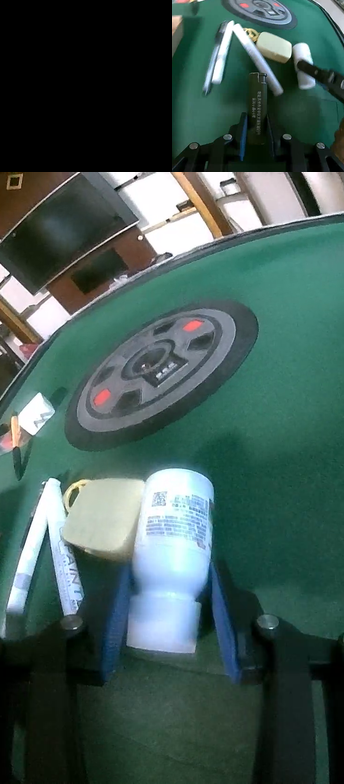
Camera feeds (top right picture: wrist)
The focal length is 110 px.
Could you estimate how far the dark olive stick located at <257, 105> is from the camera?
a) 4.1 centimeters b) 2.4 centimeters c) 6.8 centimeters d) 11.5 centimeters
d
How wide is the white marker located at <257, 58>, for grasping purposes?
1.7 centimeters
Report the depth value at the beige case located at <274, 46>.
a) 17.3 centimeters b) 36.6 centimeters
a
